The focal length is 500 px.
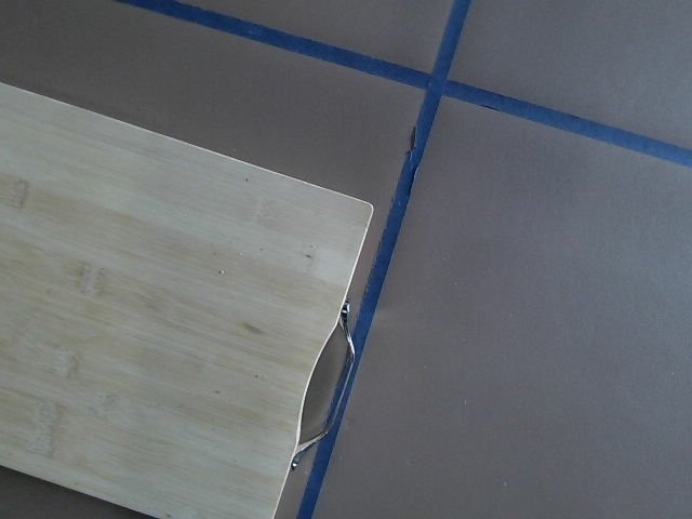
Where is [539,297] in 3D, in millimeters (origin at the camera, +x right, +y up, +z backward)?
(127, -26, -328)

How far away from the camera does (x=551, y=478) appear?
33.4 cm

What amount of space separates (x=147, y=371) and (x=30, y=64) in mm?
216

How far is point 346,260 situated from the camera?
0.315 meters

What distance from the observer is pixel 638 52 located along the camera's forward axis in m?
0.317

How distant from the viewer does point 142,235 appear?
0.316 m

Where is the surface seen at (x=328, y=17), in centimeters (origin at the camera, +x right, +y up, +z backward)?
(-1.2, 15.4, -32.1)

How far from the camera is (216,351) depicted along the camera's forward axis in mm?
319

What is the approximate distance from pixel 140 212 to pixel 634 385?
341mm

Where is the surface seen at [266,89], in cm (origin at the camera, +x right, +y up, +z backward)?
(-5.2, 11.0, -32.4)

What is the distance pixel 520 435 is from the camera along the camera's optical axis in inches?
13.11

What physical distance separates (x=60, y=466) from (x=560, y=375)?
0.334 meters

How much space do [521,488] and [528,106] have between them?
0.253m

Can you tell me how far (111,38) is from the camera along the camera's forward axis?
1.067 ft

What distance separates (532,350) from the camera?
12.99 inches

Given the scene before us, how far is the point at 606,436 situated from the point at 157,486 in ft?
0.976

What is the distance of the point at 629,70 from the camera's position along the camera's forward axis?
31.8 centimetres

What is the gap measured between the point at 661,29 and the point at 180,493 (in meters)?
0.429
